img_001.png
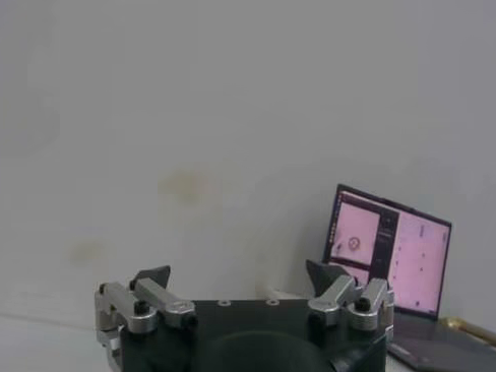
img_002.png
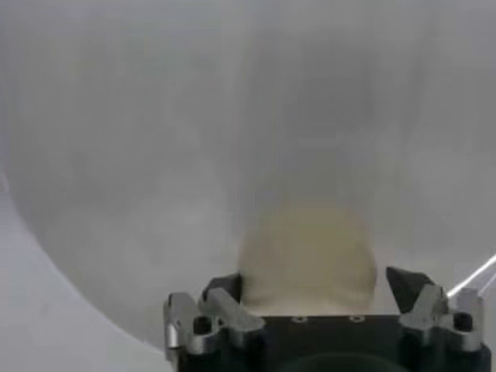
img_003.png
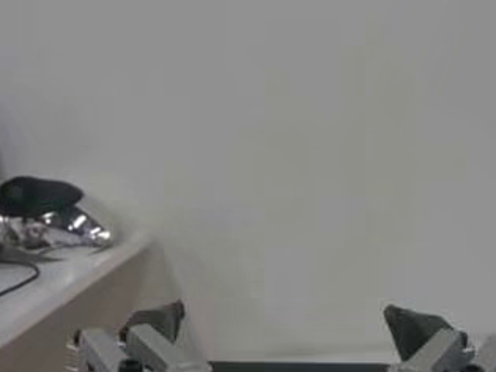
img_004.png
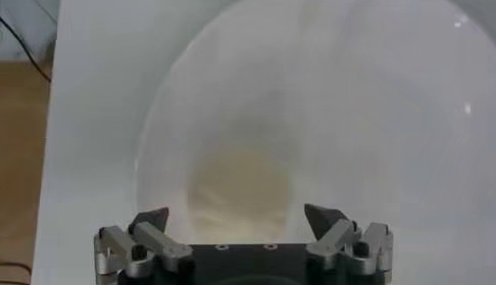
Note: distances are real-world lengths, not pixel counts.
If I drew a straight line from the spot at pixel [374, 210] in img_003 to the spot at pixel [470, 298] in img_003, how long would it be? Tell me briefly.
Best guess: 16.4 centimetres.
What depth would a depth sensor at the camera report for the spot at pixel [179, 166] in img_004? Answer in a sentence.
The depth is 24.6 centimetres.
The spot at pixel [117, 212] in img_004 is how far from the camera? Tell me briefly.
Somewhere near 25.1 centimetres.
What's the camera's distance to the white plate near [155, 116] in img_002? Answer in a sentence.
That's 22.7 centimetres.
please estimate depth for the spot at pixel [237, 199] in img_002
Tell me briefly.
Approximately 23.8 centimetres.
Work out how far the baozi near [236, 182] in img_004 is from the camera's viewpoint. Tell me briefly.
About 25.7 centimetres.
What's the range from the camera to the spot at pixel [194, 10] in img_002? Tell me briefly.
Depth: 21.2 centimetres.
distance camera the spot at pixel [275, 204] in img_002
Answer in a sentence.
It's about 24.1 centimetres away.
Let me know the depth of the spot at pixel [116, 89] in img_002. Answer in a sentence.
It's 22.1 centimetres away.
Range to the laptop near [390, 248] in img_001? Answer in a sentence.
The camera is 80.3 centimetres from the laptop near [390, 248] in img_001.
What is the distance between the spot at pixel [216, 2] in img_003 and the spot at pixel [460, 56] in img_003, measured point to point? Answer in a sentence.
I get 32.6 centimetres.
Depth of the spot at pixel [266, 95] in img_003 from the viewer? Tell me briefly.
Approximately 70.0 centimetres.
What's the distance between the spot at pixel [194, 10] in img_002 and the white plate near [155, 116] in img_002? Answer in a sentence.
The distance is about 6.0 centimetres.
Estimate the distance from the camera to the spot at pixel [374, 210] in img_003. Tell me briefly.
Close to 67.4 centimetres.
